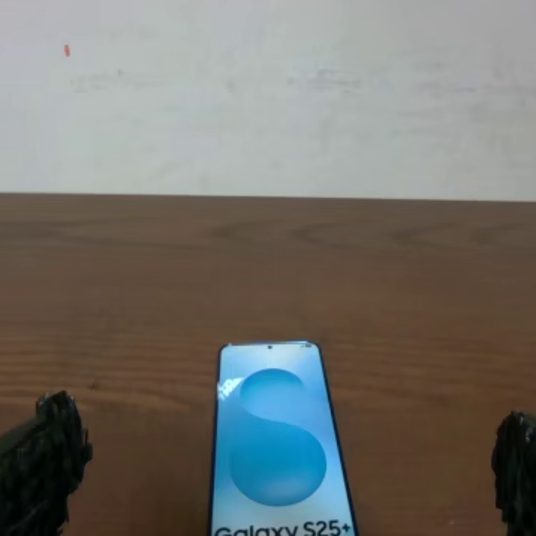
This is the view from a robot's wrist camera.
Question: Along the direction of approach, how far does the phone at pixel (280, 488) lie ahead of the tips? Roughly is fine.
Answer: approximately 11 centimeters

